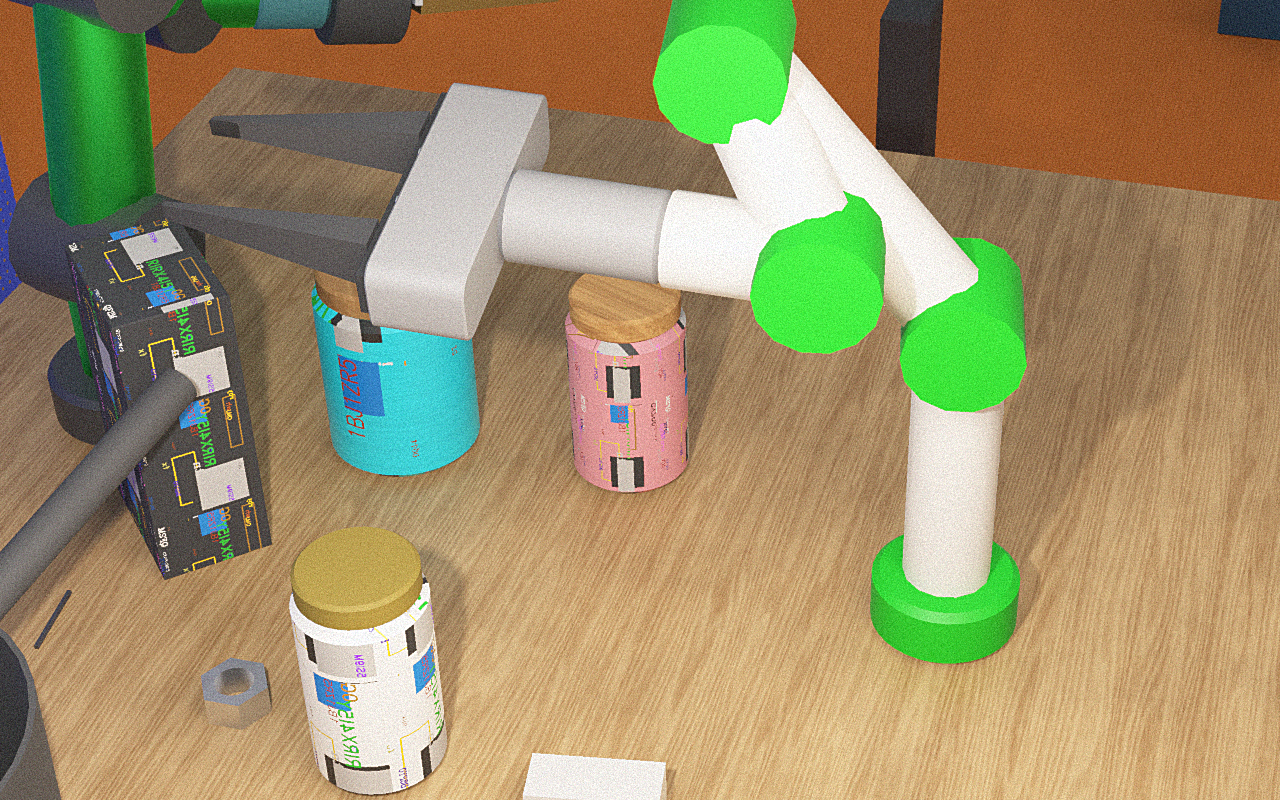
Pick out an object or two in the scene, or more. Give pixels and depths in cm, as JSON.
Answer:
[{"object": "jar", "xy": [391, 388], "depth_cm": 121.9}]

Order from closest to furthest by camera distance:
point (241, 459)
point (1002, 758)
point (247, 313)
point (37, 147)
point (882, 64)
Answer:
1. point (1002, 758)
2. point (241, 459)
3. point (247, 313)
4. point (882, 64)
5. point (37, 147)

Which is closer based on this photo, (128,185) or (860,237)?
(860,237)

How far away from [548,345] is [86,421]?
28.6cm

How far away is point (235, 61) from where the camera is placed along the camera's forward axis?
348.0 centimetres

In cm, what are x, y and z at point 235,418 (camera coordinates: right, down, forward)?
(-21.6, 1.0, 116.0)

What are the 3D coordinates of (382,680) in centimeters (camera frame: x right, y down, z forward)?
(-12.0, 13.1, 101.1)

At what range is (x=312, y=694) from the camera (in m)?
1.029

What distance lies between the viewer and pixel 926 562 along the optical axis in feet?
3.621

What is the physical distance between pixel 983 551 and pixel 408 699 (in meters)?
0.301

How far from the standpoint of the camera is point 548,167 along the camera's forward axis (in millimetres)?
1547

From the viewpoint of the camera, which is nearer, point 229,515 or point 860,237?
point 860,237

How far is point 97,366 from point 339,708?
277 mm

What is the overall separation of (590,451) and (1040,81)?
89.31 inches

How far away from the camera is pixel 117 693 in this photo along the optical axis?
3.689 ft

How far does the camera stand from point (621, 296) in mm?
1191

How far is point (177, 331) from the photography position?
3.656ft

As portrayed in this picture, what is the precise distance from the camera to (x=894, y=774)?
1.061 m
